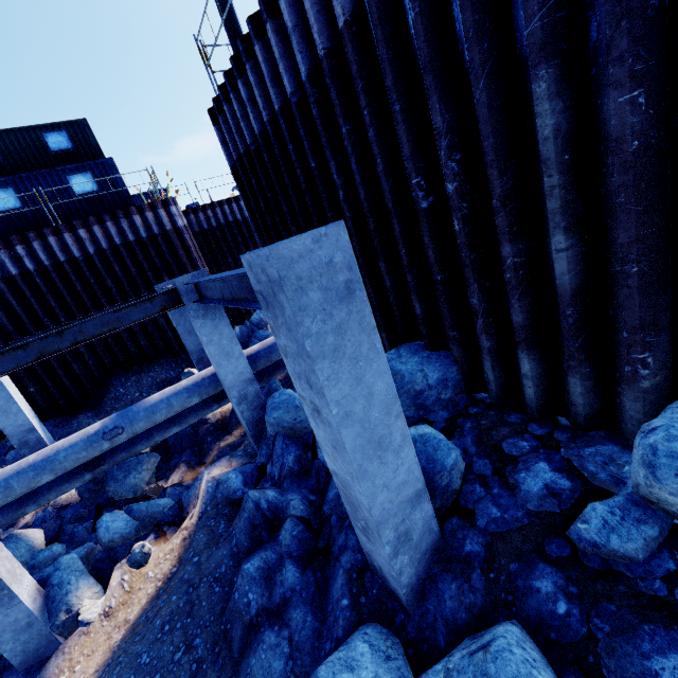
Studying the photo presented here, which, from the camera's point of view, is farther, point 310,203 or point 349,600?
point 310,203

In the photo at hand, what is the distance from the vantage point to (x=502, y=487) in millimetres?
3473

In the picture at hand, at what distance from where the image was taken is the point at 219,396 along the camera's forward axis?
957 centimetres

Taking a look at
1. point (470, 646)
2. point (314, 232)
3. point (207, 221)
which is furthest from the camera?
point (207, 221)

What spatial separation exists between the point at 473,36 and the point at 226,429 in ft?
34.0

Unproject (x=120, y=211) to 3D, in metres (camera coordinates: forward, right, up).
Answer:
(13.72, -8.85, 5.17)

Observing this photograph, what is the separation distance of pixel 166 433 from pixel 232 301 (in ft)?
20.6

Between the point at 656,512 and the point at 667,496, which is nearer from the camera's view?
the point at 667,496

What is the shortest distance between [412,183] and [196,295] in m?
4.54

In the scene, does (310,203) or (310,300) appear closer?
(310,300)

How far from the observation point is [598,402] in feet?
11.5

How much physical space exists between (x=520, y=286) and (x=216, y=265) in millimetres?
18925

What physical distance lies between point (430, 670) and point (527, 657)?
753 millimetres

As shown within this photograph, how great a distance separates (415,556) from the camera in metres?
3.18

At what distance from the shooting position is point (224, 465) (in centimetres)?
790

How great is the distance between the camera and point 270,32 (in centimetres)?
487

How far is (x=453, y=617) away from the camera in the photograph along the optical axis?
301cm

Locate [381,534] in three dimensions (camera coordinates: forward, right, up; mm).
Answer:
(2910, 368, -1678)

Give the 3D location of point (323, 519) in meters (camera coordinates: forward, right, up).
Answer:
(4.83, -0.22, -2.57)

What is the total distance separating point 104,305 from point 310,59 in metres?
13.2

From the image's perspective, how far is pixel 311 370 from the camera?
244 centimetres

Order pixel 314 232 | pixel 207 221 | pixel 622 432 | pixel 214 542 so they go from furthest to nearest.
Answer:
1. pixel 207 221
2. pixel 214 542
3. pixel 622 432
4. pixel 314 232

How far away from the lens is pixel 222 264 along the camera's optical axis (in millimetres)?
19797
